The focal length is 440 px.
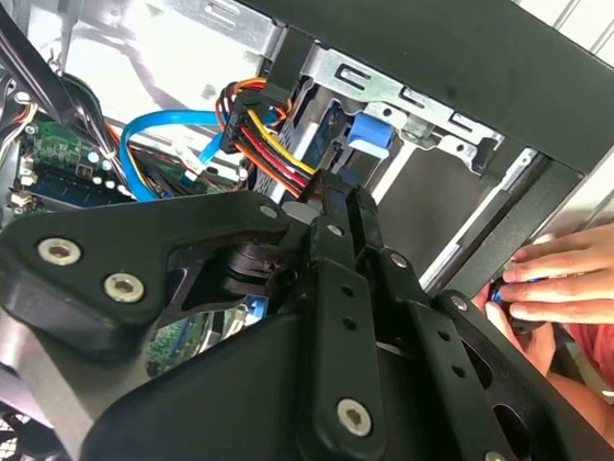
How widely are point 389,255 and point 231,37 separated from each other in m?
0.083

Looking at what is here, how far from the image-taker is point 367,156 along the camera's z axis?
0.182 m

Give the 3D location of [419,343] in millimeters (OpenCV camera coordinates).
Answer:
(23, 23, 89)

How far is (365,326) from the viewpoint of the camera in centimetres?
8.3

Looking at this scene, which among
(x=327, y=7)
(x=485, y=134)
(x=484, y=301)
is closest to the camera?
(x=327, y=7)

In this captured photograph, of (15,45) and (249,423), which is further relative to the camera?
(15,45)

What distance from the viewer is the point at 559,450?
0.079 meters

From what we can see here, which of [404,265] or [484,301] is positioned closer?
[404,265]

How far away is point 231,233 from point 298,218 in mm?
32

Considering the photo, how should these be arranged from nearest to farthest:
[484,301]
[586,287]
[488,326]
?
[488,326], [586,287], [484,301]

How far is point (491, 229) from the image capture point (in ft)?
0.612

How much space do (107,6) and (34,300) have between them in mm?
274

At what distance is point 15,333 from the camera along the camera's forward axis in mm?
68

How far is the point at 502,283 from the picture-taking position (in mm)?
425

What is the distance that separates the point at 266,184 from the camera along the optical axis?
0.727ft

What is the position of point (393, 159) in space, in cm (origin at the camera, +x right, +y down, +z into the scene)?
(3.6, -3.0, 18.3)

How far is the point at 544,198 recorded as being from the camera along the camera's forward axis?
17.7cm

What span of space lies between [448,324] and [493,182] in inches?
3.87

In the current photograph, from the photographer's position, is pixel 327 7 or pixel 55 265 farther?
pixel 327 7

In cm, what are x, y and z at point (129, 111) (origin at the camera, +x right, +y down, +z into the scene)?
(-12.9, -8.7, 31.7)

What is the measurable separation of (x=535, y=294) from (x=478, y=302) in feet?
0.168

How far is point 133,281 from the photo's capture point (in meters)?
0.072

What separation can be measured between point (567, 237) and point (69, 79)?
1.381ft
